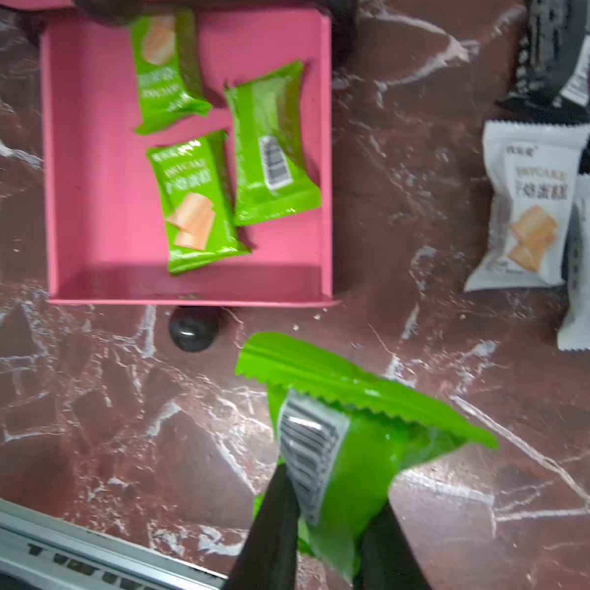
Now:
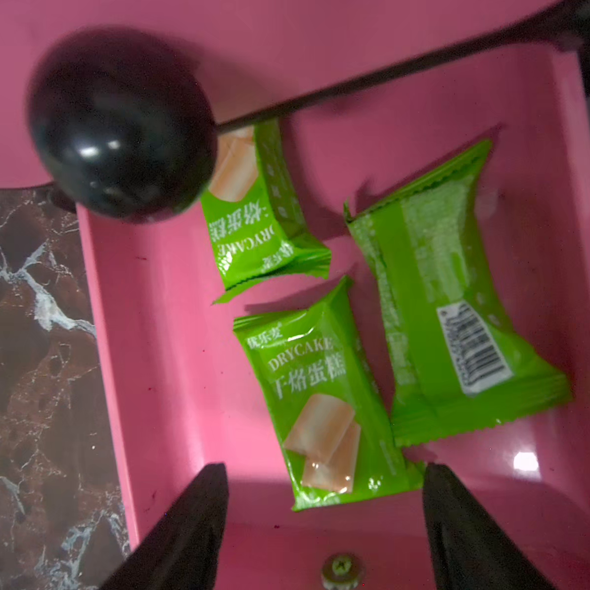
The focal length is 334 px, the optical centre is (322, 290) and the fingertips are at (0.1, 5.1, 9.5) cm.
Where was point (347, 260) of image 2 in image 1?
[221, 122]
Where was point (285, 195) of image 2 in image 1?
[190, 70]
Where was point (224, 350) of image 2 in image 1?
[135, 167]
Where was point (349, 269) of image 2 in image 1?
[223, 128]
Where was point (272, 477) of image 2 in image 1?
[156, 261]
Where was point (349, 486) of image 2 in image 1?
[203, 247]
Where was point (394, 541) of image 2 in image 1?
[226, 287]
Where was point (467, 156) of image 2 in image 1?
[289, 66]
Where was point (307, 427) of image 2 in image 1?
[183, 212]
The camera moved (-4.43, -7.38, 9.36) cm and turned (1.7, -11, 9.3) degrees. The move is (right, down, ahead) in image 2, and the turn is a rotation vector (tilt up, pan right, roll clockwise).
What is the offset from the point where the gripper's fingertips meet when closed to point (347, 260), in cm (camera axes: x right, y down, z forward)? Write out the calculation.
Match in image 1: (221, 122)
Lens distortion: small, but non-square pixels can throw off triangulation
Estimated depth ≈ 13.1 cm
Right of the camera = (x − centre x) × depth / focal length = (347 − 322) × 13.1 / 334 = 1.0 cm
Down from the camera = (y − centre y) × depth / focal length = (260 − 290) × 13.1 / 334 = -1.2 cm
Offset = (right, down, depth) − fingertips = (1.0, -1.2, 13.1) − (0.1, 5.1, 9.5) = (0.9, -6.3, 3.6) cm
If I closed now, would that point be between the fingertips? no
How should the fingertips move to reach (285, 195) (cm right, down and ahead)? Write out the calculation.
Match in image 1: (190, 70)
Lens distortion: small, but non-square pixels can throw off triangulation
Estimated depth ≈ 12.4 cm
Right of the camera ≈ -1.4 cm
Down from the camera ≈ -3.3 cm
Offset = (right, down, depth) − fingertips = (-1.4, -3.3, 12.4) − (0.1, 5.1, 9.5) = (-1.5, -8.4, 2.9) cm
If I closed now, would that point be between the fingertips? no
